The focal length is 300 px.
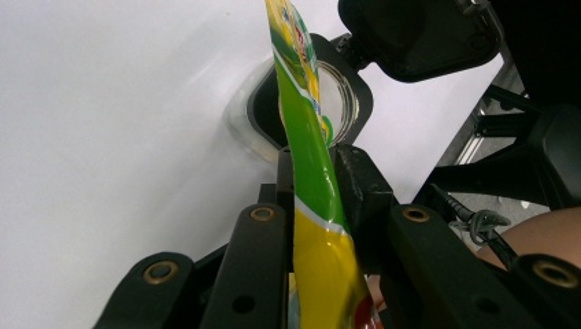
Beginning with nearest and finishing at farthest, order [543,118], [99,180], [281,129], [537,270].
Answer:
[537,270], [281,129], [99,180], [543,118]

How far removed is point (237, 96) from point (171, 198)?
0.098 metres

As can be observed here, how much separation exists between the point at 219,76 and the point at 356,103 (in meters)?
0.115

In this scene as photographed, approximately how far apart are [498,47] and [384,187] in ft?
0.376

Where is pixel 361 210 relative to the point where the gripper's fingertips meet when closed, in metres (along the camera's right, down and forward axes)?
(0.009, 0.010, -0.031)

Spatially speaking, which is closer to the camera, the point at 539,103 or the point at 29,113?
the point at 29,113

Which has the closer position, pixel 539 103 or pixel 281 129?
pixel 281 129

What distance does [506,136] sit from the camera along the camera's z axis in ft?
4.242

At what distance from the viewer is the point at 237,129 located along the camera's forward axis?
248 mm

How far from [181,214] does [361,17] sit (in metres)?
0.193

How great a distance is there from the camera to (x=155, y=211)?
23.0cm

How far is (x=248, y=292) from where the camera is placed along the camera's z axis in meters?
0.053

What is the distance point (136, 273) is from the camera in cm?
5.9

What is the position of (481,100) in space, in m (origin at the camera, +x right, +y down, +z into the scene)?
(0.870, -0.291, 1.344)

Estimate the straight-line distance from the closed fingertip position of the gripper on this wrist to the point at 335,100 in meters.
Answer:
0.104

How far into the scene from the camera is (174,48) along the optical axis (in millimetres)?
227

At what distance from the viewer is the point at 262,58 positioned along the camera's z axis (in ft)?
0.840

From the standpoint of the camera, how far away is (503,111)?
1356mm

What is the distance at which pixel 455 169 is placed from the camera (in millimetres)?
519

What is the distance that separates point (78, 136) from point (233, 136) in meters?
0.110

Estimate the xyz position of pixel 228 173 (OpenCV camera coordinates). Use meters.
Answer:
(-0.053, 0.007, 0.253)

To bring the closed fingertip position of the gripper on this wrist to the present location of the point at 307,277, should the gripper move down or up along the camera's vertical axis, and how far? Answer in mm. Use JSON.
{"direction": "down", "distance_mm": 26}

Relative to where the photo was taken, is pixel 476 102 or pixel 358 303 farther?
pixel 476 102

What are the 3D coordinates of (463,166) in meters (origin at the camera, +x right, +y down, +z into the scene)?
(0.299, 0.003, 0.510)

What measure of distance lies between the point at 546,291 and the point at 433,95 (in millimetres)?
329

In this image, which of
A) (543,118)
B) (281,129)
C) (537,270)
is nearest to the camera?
(537,270)

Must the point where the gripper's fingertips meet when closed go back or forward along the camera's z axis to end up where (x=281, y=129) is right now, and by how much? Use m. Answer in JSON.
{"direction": "forward", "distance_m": 0.070}
